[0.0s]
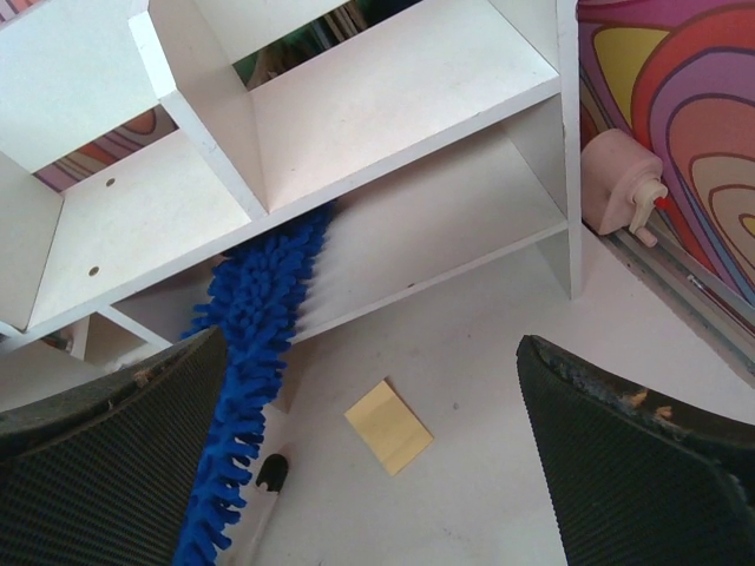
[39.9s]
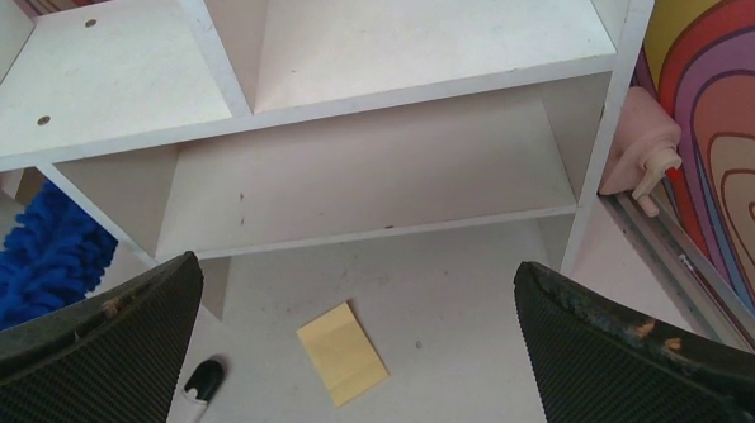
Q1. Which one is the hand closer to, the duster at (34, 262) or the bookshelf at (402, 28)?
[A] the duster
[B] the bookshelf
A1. B

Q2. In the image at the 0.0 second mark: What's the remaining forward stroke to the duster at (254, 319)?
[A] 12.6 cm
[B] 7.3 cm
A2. A

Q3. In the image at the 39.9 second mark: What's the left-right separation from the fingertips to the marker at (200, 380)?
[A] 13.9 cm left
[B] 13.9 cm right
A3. A

